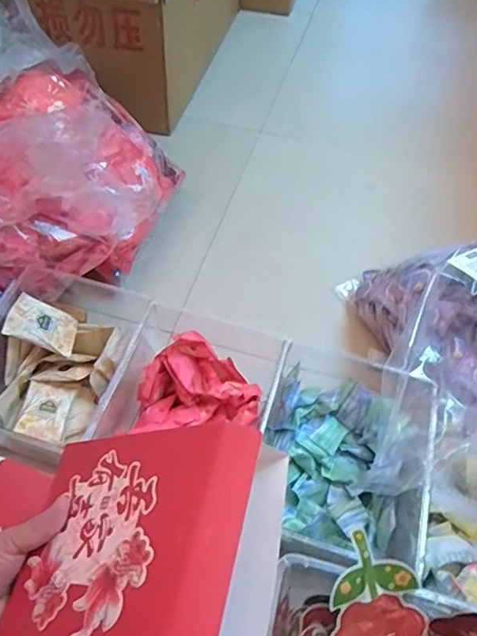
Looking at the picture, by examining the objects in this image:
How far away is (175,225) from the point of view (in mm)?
1042

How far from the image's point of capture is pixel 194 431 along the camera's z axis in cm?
34.3

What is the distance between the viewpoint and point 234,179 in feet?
3.686

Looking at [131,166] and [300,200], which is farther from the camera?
[300,200]

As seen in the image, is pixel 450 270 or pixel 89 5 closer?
pixel 450 270

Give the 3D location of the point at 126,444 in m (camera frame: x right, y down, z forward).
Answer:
(-0.085, 0.097, 0.382)

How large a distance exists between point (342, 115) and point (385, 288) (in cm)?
71.0

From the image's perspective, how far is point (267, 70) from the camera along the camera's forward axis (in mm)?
1362

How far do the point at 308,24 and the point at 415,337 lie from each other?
121.5 centimetres

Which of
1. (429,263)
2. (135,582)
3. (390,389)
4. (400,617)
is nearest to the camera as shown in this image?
(135,582)

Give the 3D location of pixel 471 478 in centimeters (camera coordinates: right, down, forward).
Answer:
(28.0, 19.5, 63.2)

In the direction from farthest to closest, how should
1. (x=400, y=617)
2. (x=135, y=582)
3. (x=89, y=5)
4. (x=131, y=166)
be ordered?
1. (x=89, y=5)
2. (x=131, y=166)
3. (x=400, y=617)
4. (x=135, y=582)

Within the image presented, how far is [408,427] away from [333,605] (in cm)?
26.6

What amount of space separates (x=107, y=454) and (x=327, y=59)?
140.5cm

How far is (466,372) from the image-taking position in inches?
28.85

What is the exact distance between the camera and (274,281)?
1.084 m

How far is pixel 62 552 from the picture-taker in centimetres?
35.3

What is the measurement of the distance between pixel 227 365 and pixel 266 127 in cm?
70.7

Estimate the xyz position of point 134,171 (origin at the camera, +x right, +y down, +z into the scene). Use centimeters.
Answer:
(-17.8, -24.9, 88.5)

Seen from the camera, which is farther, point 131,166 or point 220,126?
point 220,126

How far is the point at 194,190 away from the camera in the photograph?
1098mm

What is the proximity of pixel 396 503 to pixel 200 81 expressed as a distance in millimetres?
1073

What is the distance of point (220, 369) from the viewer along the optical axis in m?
0.752
